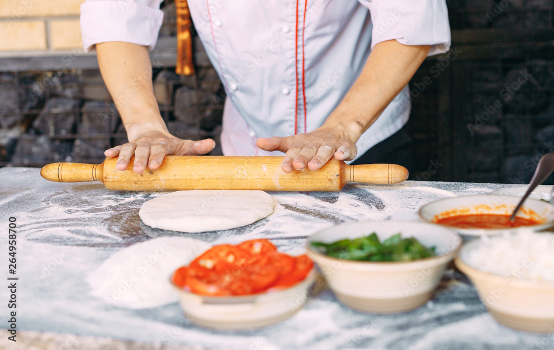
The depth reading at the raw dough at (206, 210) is 865 millimeters.
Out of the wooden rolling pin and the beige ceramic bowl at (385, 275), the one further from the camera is the wooden rolling pin.
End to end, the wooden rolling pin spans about 521 millimeters.
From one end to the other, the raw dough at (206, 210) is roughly 172 millimeters.
